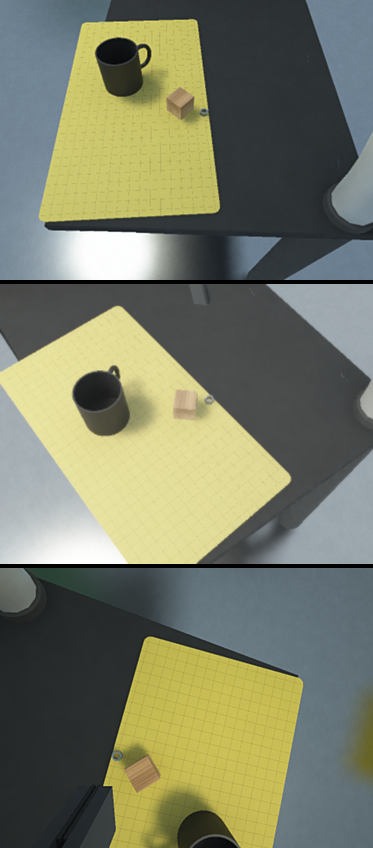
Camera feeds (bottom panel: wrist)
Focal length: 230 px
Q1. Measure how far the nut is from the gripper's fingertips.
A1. approximately 314 mm

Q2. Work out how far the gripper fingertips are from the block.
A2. approximately 278 mm

